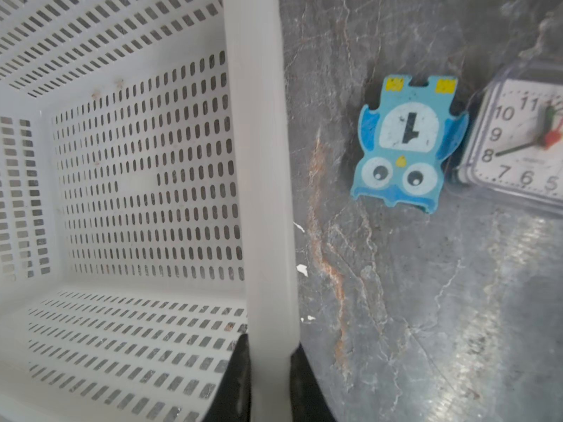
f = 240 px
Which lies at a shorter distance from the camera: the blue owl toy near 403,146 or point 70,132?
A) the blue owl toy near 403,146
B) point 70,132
A)
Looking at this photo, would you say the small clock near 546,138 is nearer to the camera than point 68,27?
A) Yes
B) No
A)
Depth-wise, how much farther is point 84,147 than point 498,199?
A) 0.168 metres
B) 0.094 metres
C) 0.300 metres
B)
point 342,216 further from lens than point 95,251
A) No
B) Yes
A)
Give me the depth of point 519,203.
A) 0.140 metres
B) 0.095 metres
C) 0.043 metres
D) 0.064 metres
A)
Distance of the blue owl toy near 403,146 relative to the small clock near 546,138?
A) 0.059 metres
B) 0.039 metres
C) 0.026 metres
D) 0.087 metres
A)
